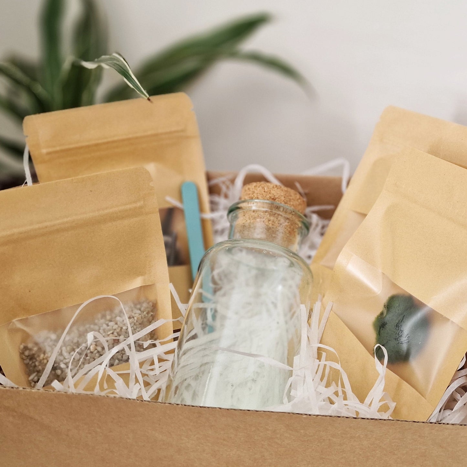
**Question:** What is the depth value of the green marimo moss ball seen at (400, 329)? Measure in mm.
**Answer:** approximately 339 millimetres

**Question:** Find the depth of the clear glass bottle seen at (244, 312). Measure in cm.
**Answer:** approximately 36.3 centimetres

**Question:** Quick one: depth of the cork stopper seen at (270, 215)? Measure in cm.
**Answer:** approximately 36.9 centimetres

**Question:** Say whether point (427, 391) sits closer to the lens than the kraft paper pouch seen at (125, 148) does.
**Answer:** yep

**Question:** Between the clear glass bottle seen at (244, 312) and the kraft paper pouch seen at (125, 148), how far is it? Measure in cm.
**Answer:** approximately 12.2 centimetres

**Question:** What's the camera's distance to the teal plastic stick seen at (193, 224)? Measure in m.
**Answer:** approximately 0.412 metres

